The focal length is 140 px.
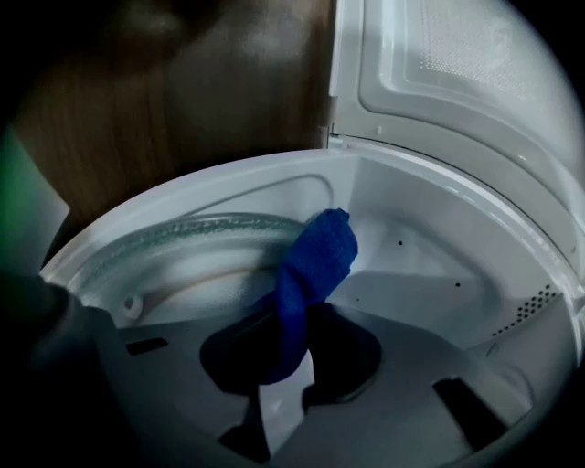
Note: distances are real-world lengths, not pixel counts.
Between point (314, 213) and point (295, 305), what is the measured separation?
64 mm

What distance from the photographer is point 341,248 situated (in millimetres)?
92

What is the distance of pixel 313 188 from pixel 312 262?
0.158ft

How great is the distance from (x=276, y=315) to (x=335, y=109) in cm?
16.8

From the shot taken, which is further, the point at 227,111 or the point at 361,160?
the point at 361,160

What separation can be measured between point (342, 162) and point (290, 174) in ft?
0.15

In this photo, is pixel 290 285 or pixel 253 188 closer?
pixel 253 188

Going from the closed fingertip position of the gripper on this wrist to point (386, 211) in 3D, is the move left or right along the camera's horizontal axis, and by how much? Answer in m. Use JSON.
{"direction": "right", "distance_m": 0.078}

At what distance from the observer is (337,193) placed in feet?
0.33

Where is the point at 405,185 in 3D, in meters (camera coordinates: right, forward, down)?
(0.073, 0.074, -0.032)

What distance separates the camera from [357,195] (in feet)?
0.35

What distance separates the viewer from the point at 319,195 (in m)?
0.09

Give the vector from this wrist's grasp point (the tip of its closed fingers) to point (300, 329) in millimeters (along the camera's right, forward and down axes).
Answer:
(11, -22, 13)

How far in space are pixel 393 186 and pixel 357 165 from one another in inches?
1.22

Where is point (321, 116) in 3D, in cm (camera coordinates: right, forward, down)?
(2.5, 10.5, -10.9)

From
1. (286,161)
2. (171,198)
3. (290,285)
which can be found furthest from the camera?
(290,285)

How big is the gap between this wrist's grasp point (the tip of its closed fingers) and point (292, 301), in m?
0.02

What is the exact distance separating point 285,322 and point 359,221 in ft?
0.33

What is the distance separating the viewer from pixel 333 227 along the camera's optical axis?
0.09 metres

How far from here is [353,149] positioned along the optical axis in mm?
97

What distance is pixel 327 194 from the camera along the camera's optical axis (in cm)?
9.6

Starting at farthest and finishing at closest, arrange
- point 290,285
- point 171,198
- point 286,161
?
1. point 290,285
2. point 286,161
3. point 171,198

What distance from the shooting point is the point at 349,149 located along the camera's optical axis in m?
0.10

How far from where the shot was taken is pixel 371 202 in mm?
101

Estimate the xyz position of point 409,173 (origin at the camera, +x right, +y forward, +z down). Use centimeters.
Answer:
(7.3, 6.9, -3.8)
